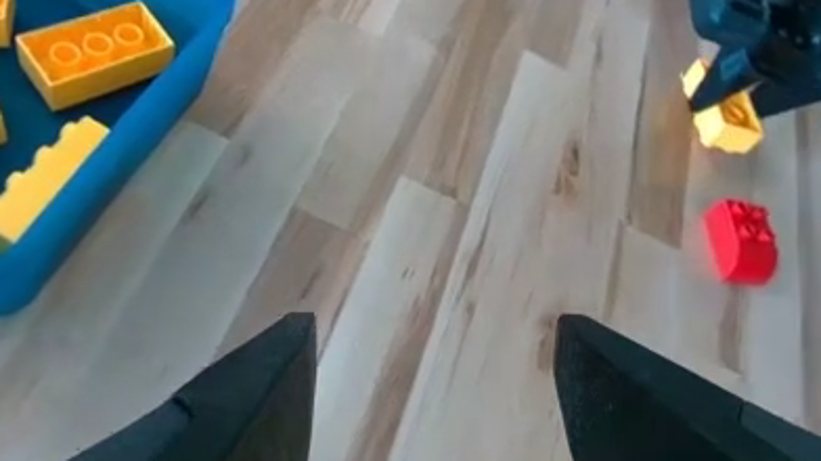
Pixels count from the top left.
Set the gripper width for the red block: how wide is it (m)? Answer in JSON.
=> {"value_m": 0.037}
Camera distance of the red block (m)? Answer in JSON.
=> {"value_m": 0.402}
